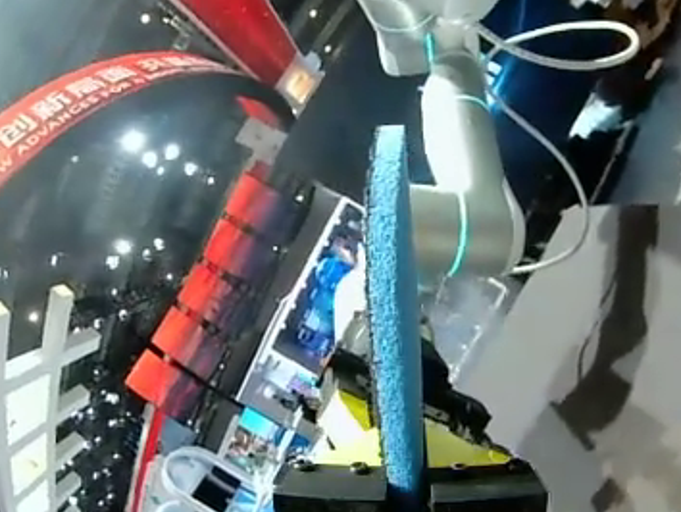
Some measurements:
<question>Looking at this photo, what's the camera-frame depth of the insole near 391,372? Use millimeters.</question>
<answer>Roughly 77mm</answer>
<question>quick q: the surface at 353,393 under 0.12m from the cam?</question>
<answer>No</answer>
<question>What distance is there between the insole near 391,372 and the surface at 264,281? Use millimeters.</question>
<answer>Roughly 7076mm</answer>
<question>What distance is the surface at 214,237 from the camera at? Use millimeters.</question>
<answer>Roughly 7082mm</answer>
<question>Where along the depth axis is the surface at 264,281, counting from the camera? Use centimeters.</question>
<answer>Roughly 701.3cm</answer>
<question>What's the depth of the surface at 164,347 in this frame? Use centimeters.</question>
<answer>Roughly 688.2cm</answer>
